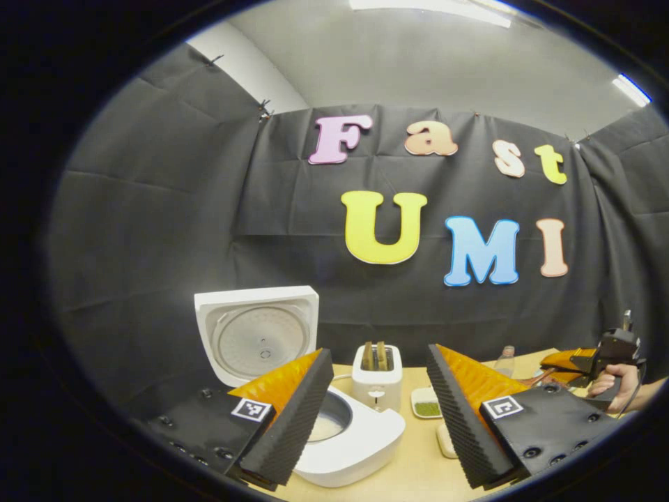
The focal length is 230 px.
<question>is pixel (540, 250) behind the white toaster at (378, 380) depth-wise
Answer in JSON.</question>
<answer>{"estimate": true}</answer>
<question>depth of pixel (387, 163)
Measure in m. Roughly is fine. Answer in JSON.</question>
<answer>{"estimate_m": 0.90}</answer>
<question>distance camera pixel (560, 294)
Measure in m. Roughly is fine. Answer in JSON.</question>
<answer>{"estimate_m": 0.63}</answer>
